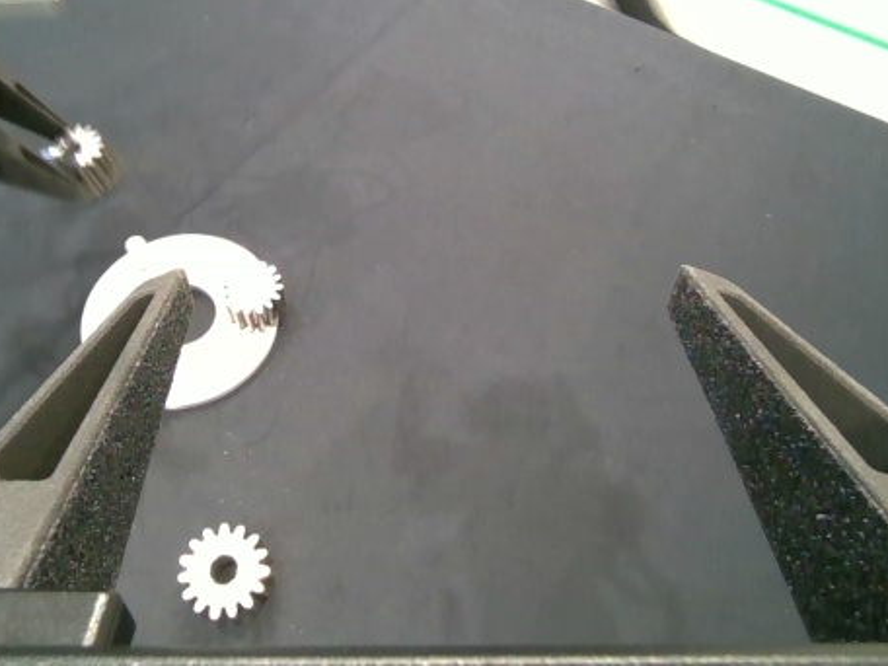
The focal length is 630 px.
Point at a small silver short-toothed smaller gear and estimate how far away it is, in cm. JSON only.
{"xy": [228, 571], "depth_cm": 37.0}
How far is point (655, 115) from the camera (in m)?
0.576
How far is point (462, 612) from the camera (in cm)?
37.3
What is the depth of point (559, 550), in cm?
39.2
